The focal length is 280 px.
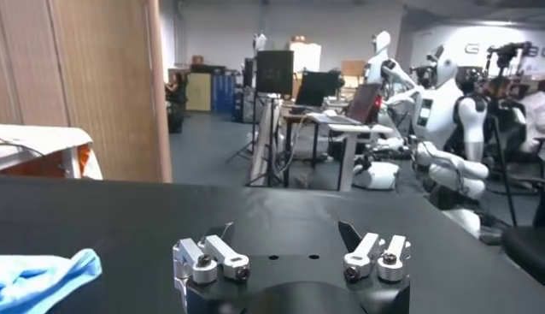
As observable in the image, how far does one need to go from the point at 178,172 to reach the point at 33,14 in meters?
1.830

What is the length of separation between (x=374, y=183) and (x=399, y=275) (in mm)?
2755

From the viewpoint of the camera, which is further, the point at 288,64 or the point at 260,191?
the point at 288,64

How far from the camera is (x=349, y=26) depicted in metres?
6.442

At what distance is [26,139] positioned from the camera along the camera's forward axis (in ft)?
3.075

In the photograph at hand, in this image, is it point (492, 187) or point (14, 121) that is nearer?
point (14, 121)

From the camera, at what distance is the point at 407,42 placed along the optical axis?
20.274 ft

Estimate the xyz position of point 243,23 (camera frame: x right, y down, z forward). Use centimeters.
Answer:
(-66.5, -309.0, 656.2)

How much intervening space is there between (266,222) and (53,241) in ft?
1.067

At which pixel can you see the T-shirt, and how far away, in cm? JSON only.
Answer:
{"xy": [42, 279], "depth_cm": 28.2}

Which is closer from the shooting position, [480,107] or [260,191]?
[260,191]

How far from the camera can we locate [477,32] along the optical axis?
222.08 inches

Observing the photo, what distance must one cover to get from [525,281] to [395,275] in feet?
1.254

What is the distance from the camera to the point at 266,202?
0.572 metres

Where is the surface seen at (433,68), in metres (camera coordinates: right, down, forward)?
(0.922, -0.508, 1.601)

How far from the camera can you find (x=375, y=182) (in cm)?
272.5

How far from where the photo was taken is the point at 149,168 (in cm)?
200.8

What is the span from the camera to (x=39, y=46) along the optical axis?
1.621 m
